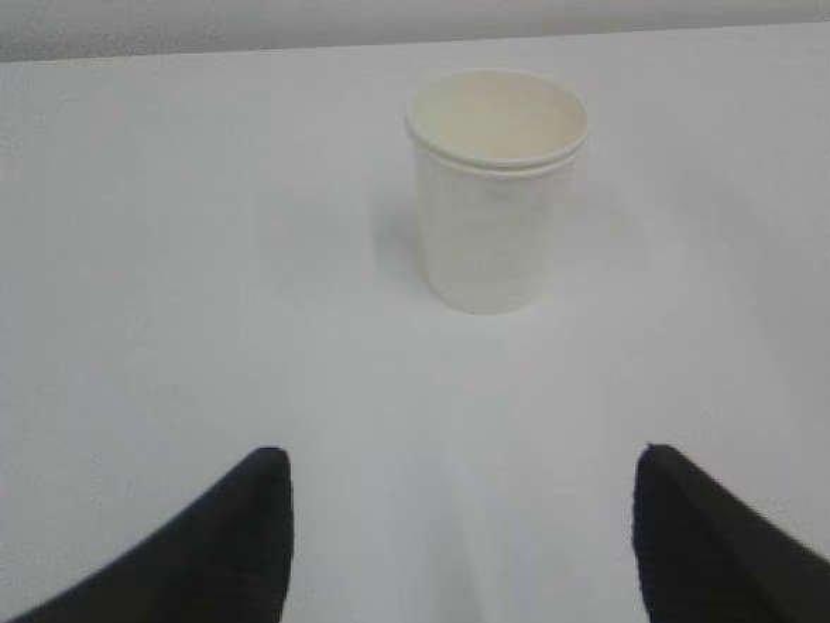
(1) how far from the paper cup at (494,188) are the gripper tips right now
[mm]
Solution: Roughly 154 millimeters.
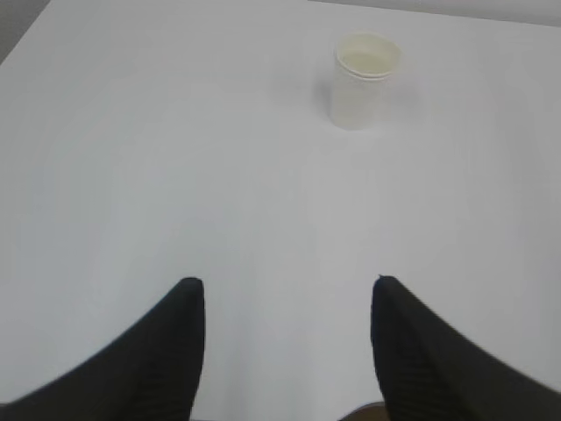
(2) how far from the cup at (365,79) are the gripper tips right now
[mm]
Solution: Roughly 353 millimeters.
